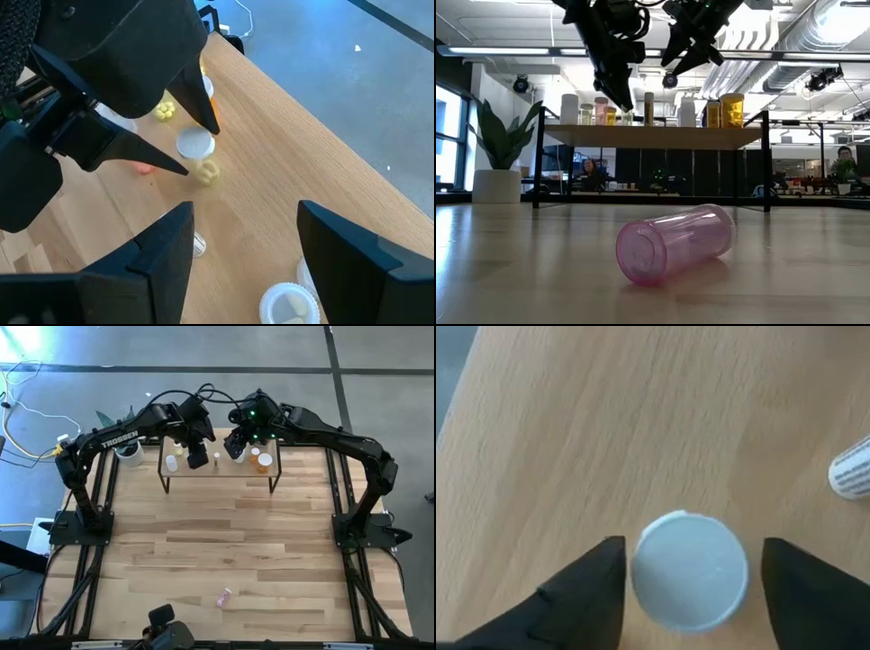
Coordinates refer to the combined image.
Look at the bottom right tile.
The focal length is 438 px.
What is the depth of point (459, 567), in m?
0.167
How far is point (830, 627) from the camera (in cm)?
7.4
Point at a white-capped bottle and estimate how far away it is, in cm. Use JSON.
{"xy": [688, 571], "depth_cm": 9.5}
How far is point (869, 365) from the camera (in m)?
0.159
